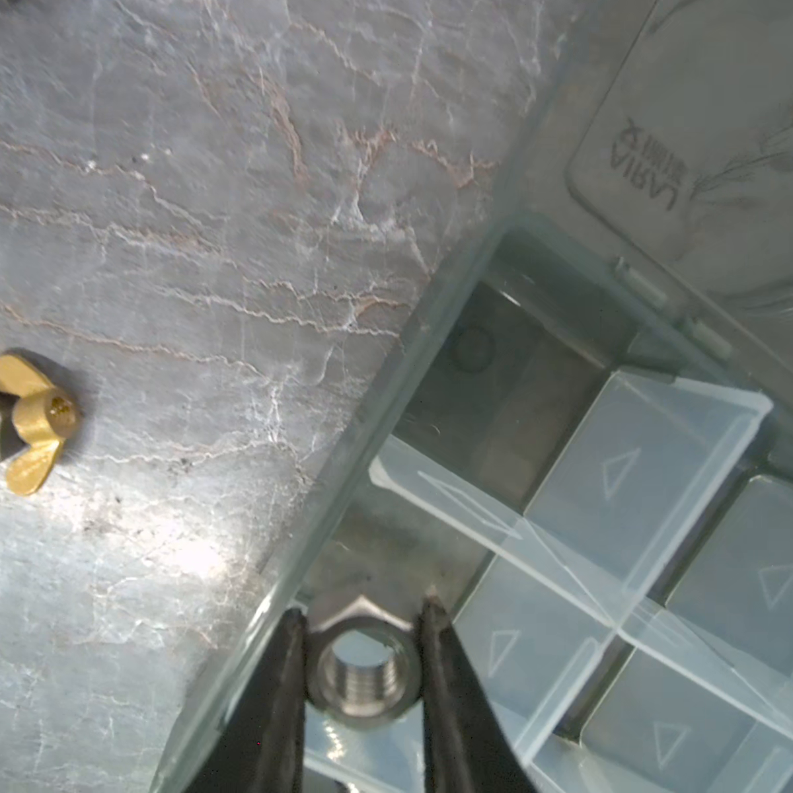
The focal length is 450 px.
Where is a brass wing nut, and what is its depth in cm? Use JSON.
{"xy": [43, 417], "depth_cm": 13.1}
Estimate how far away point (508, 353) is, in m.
0.154
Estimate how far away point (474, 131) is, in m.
0.144
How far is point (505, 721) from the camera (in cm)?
12.5
